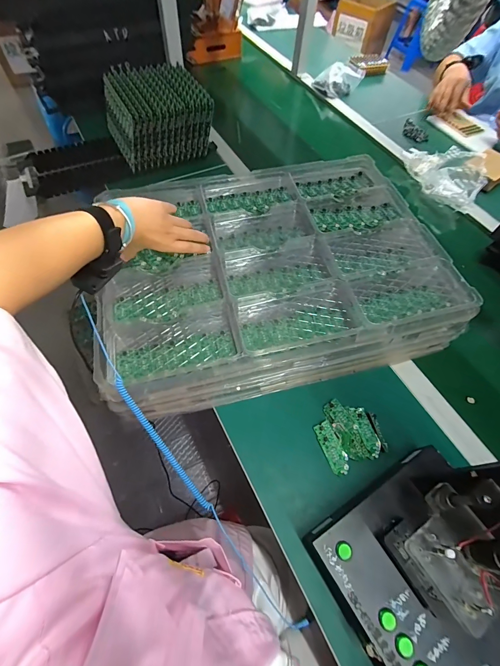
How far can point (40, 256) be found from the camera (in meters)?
0.26

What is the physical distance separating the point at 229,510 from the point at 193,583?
68.7 cm

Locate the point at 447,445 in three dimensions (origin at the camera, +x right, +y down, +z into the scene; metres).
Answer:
(0.289, 0.165, 0.440)

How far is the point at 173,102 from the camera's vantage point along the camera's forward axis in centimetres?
65.3

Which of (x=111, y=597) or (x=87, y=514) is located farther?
(x=87, y=514)

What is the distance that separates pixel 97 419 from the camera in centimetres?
88.9

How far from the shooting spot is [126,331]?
17.35 inches

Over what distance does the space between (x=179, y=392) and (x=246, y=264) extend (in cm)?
23.7

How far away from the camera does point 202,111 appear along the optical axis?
0.68 meters

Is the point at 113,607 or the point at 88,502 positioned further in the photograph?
the point at 88,502

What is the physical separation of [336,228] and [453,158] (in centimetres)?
50.6

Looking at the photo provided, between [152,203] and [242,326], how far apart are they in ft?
0.71

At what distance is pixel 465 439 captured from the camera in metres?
0.45

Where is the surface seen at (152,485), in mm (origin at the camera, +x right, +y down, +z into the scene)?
(-273, 427, 841)

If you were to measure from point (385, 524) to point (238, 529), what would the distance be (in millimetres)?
321

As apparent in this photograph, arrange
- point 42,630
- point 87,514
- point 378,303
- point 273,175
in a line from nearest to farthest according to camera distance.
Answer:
point 42,630, point 87,514, point 378,303, point 273,175

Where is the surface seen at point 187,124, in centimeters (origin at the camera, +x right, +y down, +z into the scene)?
(-14.3, -47.5, 68.5)

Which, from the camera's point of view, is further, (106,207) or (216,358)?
(216,358)

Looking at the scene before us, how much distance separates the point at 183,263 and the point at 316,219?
0.26 metres

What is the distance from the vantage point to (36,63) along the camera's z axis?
2.572 ft

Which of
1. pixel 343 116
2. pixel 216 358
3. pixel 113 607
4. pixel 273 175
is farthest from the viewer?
pixel 343 116

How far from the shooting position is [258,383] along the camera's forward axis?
454 mm

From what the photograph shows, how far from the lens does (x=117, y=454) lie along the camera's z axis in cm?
88.1
